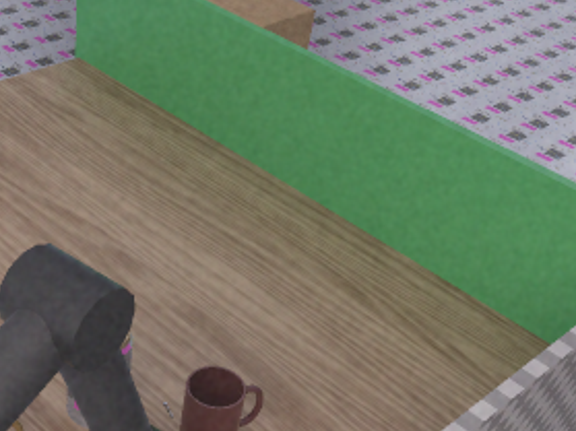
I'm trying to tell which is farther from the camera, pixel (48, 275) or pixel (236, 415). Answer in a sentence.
It's pixel (236, 415).
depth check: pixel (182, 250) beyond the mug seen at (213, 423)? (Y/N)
Y
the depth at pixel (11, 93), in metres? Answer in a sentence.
It's 1.89 meters away.
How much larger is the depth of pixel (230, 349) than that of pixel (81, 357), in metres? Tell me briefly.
Approximately 0.65 meters.
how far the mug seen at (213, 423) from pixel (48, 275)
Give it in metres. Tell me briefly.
Close to 0.47 meters.
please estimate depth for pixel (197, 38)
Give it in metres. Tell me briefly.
Roughly 1.80 meters.
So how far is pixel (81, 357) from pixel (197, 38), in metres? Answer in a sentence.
I get 1.19 meters.
